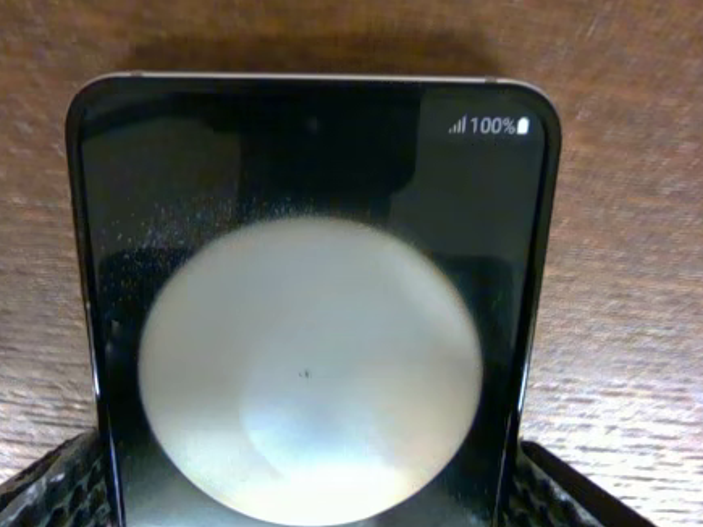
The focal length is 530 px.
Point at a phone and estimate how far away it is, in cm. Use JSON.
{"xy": [214, 152], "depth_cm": 7.2}
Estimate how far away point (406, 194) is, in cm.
7.4
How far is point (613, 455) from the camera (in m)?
0.10
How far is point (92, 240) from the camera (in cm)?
7.5
